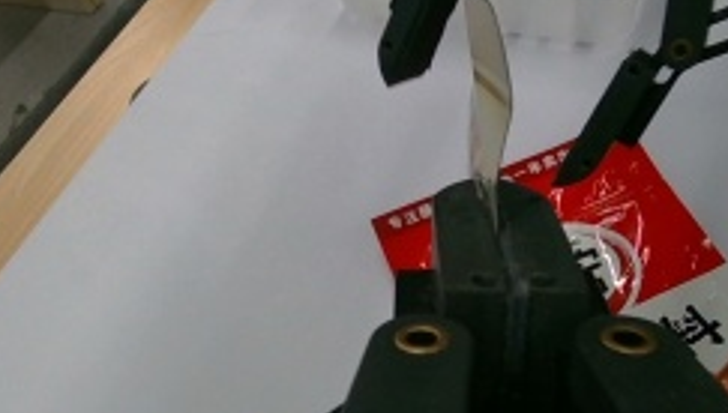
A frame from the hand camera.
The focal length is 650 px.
Input: Need depth of pixel (666, 46) from the camera. (Unit: centimeters)
Output: 16.3 cm
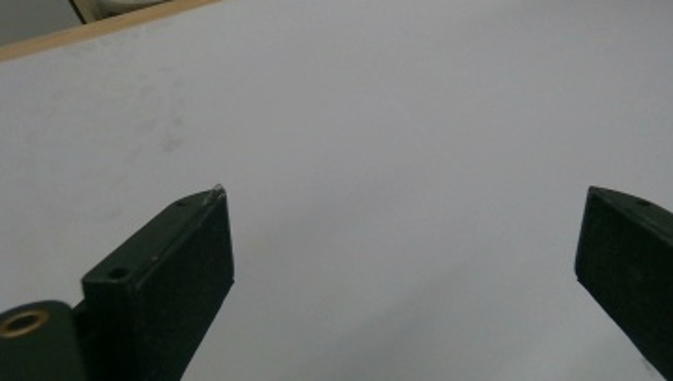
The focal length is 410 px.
Input: Need depth of pixel (51, 256) from the camera. (Unit: centimeters)
Output: 20.4 cm
